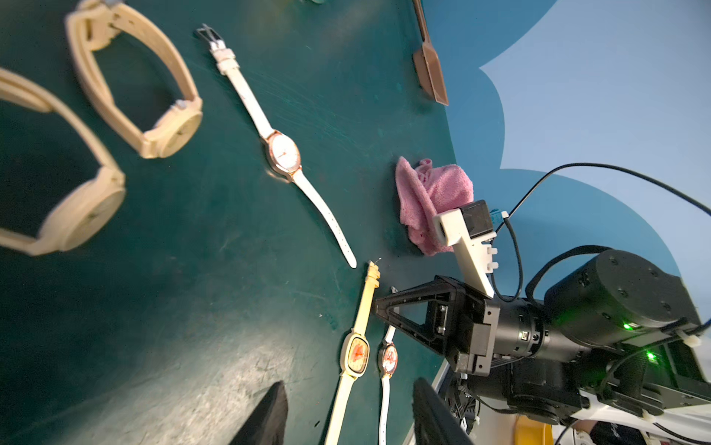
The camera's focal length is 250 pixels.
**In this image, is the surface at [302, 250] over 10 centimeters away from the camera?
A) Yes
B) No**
A

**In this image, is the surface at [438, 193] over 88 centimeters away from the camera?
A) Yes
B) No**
B

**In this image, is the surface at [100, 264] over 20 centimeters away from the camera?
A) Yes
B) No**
B

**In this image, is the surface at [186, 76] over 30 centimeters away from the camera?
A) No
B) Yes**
A

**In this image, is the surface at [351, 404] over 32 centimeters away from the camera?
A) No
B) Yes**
A

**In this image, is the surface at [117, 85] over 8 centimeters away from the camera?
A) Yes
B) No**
A

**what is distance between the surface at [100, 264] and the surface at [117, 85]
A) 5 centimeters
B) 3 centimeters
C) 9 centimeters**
C

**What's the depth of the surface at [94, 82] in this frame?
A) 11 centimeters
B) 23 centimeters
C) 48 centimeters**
A

